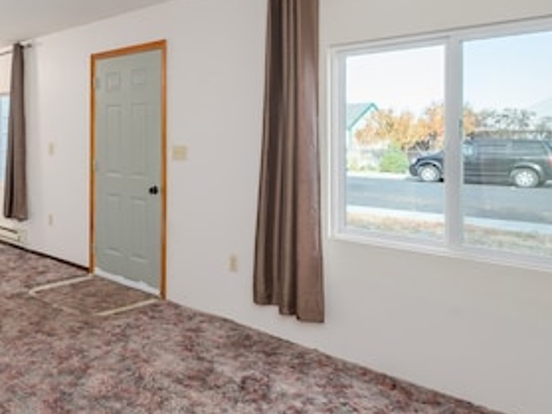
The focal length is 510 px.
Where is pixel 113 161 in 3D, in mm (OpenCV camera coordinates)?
(-1527, -418, 4576)

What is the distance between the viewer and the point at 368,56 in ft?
10.8

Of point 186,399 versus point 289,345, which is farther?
point 289,345

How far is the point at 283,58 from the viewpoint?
3.31 meters

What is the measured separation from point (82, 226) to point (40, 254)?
0.88m

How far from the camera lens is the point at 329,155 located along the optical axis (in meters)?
3.38

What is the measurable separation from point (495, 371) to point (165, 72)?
2901 millimetres

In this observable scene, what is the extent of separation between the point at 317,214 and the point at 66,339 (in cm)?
184

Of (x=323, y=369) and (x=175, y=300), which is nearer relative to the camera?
(x=323, y=369)

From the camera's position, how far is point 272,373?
321 centimetres

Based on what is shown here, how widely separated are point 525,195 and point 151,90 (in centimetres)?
273

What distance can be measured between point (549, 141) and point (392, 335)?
4.30 feet

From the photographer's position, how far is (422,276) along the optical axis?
3169 millimetres

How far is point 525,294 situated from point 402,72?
1.28 m

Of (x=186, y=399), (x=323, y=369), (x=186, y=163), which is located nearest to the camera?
(x=186, y=399)

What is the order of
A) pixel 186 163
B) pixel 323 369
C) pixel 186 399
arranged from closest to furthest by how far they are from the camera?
pixel 186 399 → pixel 323 369 → pixel 186 163

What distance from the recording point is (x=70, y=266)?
16.7ft

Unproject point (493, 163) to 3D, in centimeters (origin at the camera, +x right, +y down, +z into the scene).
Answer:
(106, -26, 299)

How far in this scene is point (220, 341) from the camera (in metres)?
3.59

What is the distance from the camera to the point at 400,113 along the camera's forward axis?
3216mm

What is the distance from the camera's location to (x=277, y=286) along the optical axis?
3549 millimetres

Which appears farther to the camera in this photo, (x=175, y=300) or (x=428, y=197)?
(x=175, y=300)

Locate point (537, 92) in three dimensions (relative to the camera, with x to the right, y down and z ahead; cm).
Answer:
(122, -59, 285)
